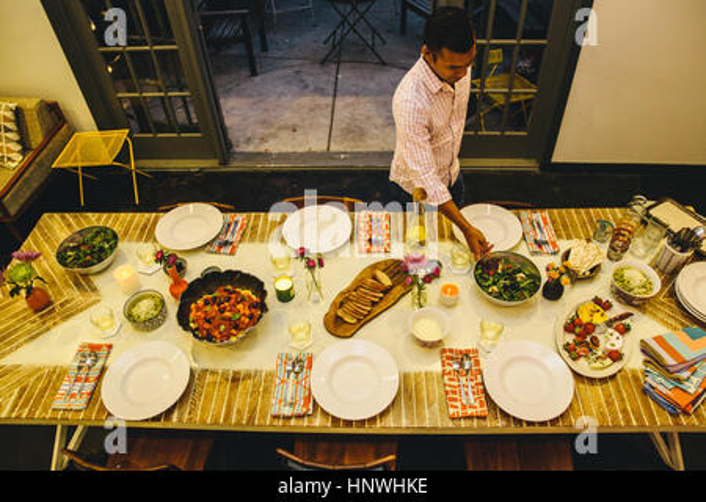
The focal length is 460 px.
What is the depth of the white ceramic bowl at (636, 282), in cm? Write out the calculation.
Edge pixels: (610, 282), (661, 282)
True span ≈ 22.4 cm
Span in pixels = 661 - 610 = 51 px
Distance from the camera = focal length · true span / span in pixels = 460 · 22.4 / 51 = 202.0 cm
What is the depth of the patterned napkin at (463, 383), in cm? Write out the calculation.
Edge pixels: (457, 348), (469, 418)
True span ≈ 27.2 cm
Span in pixels = √((469 - 457)² + (418 - 348)²) = 71 px
Distance from the camera = focal length · true span / span in pixels = 460 · 27.2 / 71 = 176.2 cm
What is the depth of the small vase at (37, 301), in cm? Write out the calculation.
Edge pixels: (32, 286), (43, 310)
True span ≈ 11.7 cm
Span in pixels = √((43 - 32)² + (310 - 286)²) = 26 px
Distance from the camera = focal length · true span / span in pixels = 460 · 11.7 / 26 = 207.0 cm
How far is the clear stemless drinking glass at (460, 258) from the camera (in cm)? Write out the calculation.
Edge pixels: (459, 243), (459, 273)
True span ≈ 14.1 cm
Span in pixels = 273 - 243 = 30 px
Distance from the camera = focal length · true span / span in pixels = 460 · 14.1 / 30 = 216.2 cm
